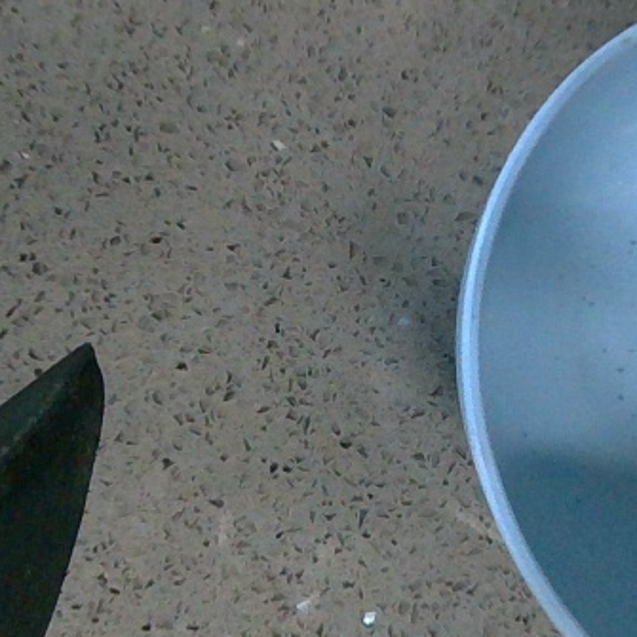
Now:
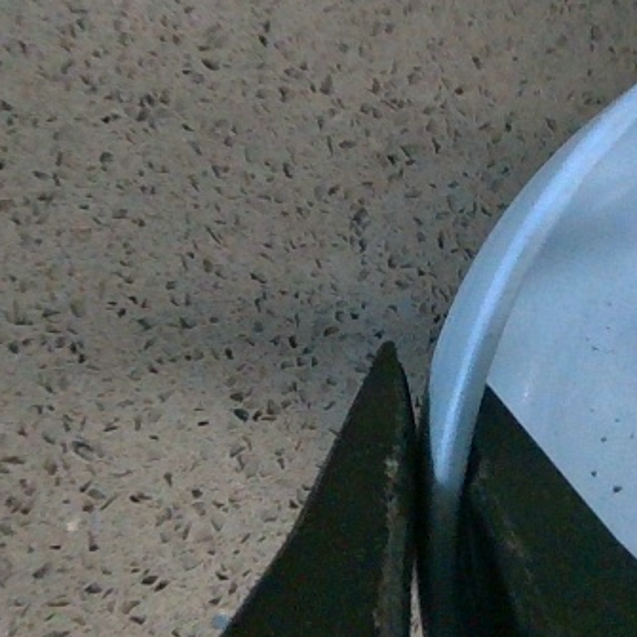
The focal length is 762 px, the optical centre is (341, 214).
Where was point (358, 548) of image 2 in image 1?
on the gripper
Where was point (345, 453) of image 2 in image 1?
on the gripper
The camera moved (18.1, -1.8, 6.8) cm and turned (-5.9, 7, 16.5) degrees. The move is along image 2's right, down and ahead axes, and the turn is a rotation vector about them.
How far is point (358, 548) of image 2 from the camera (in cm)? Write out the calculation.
Same point in image 1: it moves with the camera, so can't triangulate
Estimated depth ≈ 6.5 cm
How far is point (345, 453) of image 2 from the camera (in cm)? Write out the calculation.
Same point in image 1: it moves with the camera, so can't triangulate
Estimated depth ≈ 7.8 cm
